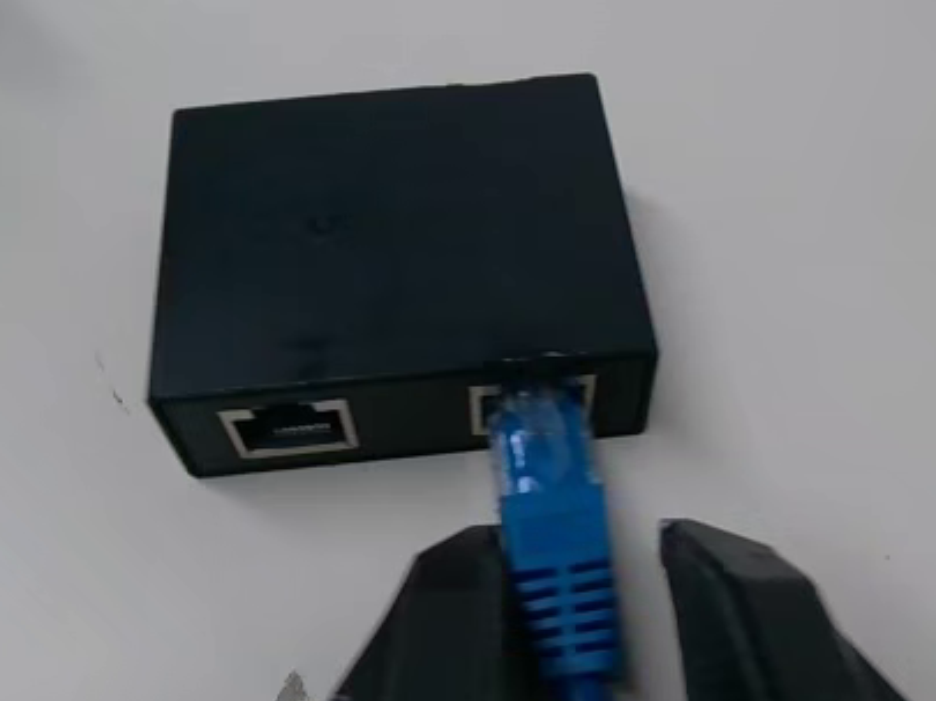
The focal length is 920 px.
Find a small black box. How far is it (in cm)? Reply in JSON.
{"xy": [391, 253], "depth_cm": 10.5}
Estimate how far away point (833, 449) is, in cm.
11.6
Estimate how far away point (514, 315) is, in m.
0.101
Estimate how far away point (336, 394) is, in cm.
10.1
